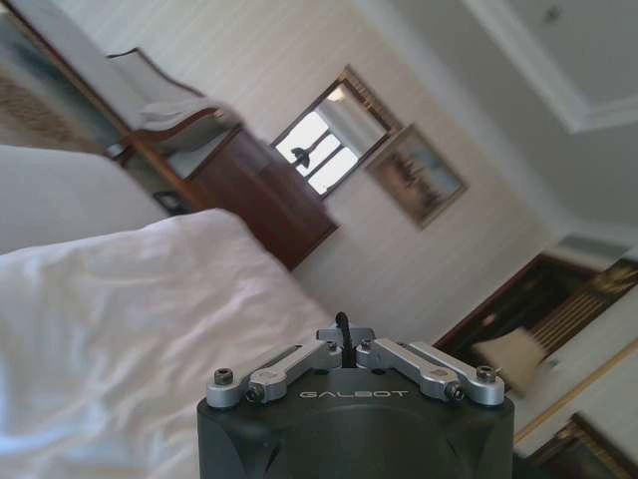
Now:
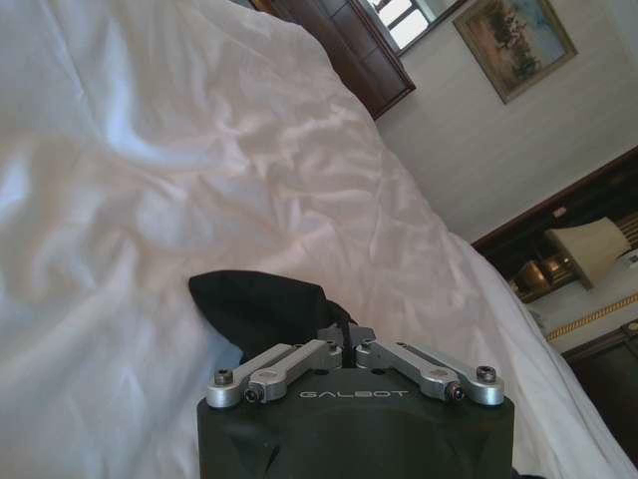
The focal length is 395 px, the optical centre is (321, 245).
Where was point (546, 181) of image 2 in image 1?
[471, 292]
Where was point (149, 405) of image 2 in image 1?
out of view
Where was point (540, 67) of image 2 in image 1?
[442, 199]
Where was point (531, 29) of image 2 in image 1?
[429, 170]
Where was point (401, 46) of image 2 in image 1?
[321, 192]
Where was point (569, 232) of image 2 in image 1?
[492, 344]
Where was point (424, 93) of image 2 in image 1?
[348, 229]
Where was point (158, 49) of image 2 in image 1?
[36, 345]
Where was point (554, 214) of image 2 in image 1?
[484, 322]
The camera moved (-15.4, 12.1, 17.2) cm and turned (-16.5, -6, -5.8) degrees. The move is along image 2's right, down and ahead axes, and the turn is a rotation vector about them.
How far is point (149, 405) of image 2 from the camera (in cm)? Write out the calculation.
Same point in image 1: out of view, so can't triangulate
Estimated depth ≈ 18.8 cm
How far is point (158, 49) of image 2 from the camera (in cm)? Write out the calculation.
Same point in image 1: (36, 345)
Lens distortion: small
With the camera's turn undone = (36, 345) rotated by (16.5, 6, 5.8) degrees = (97, 202)
Shift in y = 202 - 49 = 153 px
Pixels from centre = 202 - 245 = -43 px
Depth = (focal length * move down - pixels from centre * move ahead) / shift = (395 * 12.1 - (-43) * 17.2) / 153 = (4779.5 - (-739.6)) / 153 = 5519.1 / 153 = 36.1 cm
